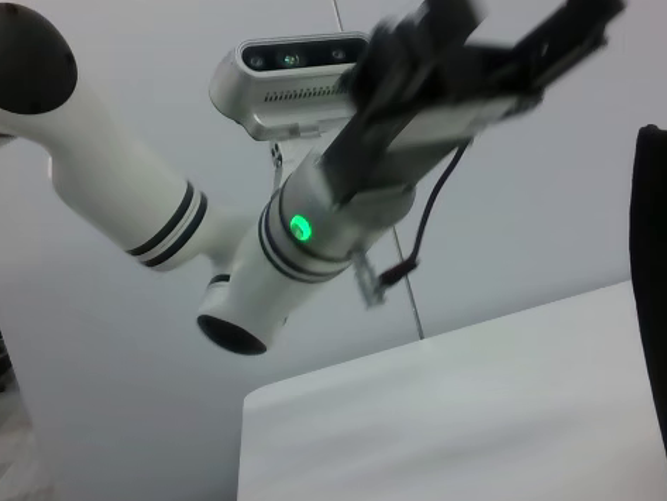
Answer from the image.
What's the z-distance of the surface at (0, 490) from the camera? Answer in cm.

247.2 centimeters

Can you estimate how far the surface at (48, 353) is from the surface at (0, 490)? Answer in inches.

72.7 inches

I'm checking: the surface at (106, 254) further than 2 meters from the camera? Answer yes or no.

no

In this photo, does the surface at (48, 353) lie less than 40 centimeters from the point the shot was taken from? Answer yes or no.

no

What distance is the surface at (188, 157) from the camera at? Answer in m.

0.802 meters

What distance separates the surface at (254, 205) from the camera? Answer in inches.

32.1 inches

